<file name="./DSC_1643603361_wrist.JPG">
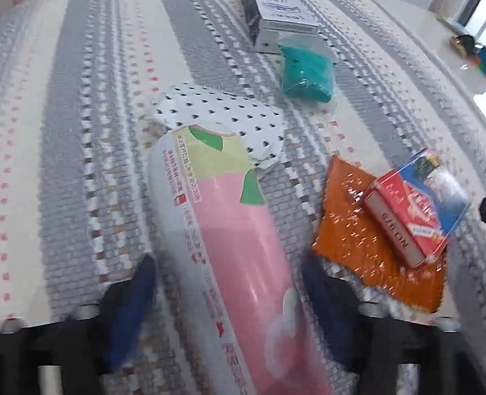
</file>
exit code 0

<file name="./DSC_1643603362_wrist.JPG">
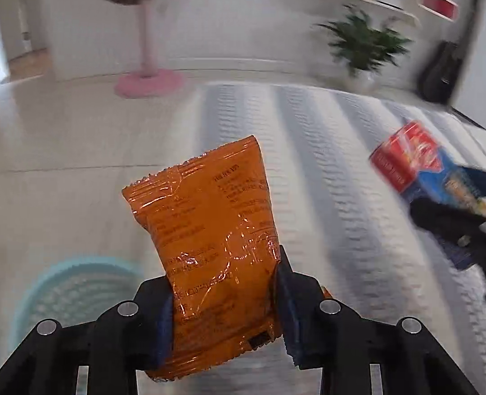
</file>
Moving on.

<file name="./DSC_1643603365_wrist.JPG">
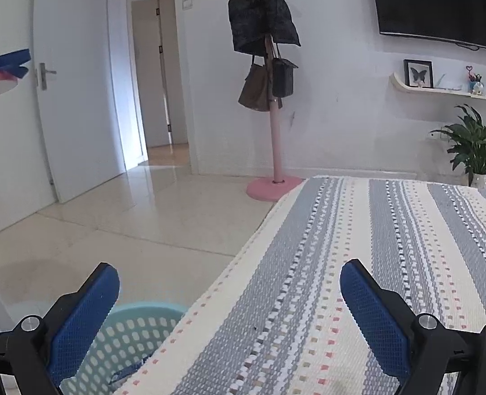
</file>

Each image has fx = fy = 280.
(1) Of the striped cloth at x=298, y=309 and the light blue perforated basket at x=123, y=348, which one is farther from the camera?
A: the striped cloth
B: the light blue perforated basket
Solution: B
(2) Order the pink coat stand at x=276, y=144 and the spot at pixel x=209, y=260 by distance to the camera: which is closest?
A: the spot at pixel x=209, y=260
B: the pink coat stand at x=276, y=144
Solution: A
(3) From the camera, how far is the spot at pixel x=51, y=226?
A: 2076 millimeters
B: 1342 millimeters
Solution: B
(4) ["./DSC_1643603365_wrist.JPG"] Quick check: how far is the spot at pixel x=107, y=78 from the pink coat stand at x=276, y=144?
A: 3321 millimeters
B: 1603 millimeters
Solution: B
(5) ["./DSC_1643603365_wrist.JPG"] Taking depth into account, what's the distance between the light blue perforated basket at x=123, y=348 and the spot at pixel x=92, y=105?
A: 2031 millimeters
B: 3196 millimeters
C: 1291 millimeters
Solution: A
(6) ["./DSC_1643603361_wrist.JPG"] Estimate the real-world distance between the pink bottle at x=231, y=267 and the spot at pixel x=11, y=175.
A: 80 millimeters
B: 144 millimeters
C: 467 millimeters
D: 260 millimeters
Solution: B
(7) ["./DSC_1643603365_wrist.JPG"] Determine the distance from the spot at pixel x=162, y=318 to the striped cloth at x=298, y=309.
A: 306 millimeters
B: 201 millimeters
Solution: A
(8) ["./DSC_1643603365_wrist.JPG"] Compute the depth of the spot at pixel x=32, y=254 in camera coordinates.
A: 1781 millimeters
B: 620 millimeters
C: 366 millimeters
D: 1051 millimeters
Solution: D
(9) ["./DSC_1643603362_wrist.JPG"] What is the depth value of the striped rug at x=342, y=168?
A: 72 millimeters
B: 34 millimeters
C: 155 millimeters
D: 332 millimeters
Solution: D
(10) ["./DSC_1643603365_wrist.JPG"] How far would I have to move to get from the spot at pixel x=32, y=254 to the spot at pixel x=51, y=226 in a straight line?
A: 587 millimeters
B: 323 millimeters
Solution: B
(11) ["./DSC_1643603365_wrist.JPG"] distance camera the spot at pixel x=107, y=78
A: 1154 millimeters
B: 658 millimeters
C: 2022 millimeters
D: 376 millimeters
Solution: C
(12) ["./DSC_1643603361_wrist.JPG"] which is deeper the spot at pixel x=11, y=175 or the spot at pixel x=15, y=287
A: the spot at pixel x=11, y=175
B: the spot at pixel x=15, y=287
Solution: A
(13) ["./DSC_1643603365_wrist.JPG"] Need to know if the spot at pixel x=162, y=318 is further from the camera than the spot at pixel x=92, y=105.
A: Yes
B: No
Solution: B
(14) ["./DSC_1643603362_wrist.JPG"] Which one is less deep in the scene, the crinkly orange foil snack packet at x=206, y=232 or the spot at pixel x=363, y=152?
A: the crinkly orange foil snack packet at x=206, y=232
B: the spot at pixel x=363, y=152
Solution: A
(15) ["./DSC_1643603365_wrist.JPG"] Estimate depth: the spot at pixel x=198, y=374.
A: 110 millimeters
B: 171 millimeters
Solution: B
